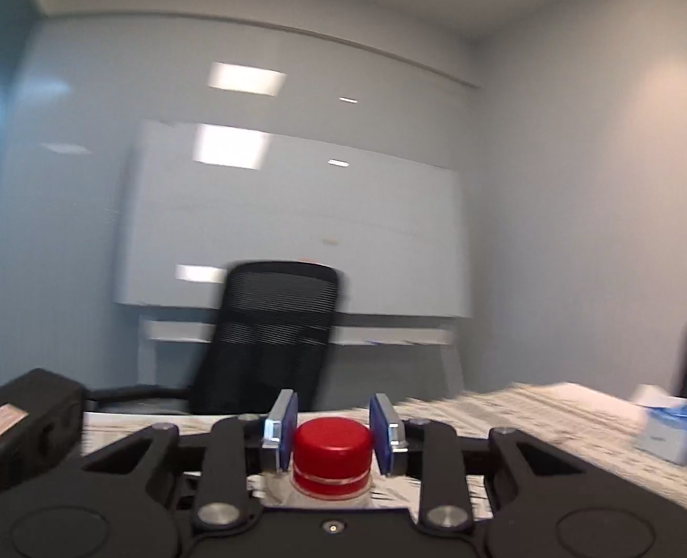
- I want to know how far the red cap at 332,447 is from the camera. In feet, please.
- Roughly 0.3 ft.
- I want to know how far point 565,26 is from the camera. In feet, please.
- Roughly 5.6 ft.
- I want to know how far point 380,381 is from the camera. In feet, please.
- Roughly 6.9 ft.
